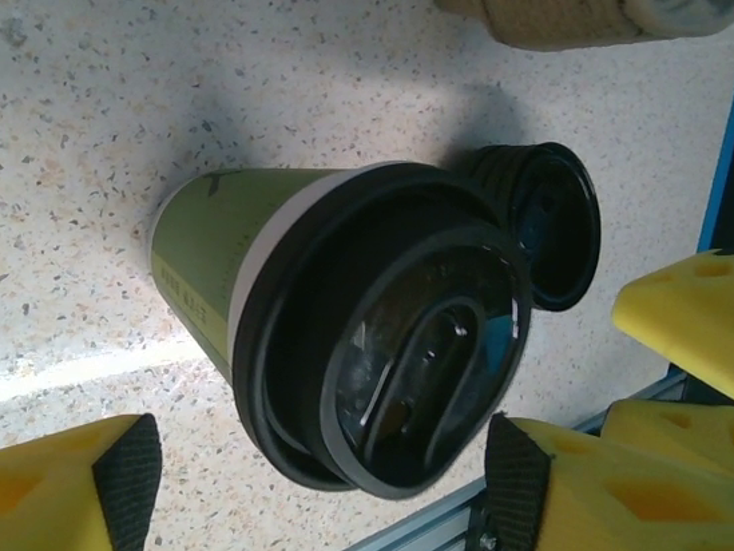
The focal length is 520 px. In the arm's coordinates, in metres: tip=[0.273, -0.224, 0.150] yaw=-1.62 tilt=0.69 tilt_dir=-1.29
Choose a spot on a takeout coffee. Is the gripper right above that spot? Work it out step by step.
Takeout coffee: pixel (376, 332)
Where the gripper would land: (241, 377)
Gap right in the picture ≈ 0.026 m
Gap up in the picture ≈ 0.009 m
Picture right, in the arm's axes = (cos(yaw), sin(yaw)) = (cos(-1.62), sin(-1.62)) = (-0.049, -0.999)
Picture up, in the arm's axes = (-sin(yaw), cos(yaw)) = (0.999, -0.049)
Move = gap right × picture right + gap up × picture up = 0.026 × (-0.049, -0.999) + 0.009 × (0.999, -0.049) = (0.008, -0.026) m
Target = tip + move = (0.273, -0.224) + (0.008, -0.026) = (0.281, -0.250) m
Length of the move = √(0.008² + (-0.026)²) = 0.027 m
Lined up (within 0.02 m)? 0.027 ≥ 0.02, so no
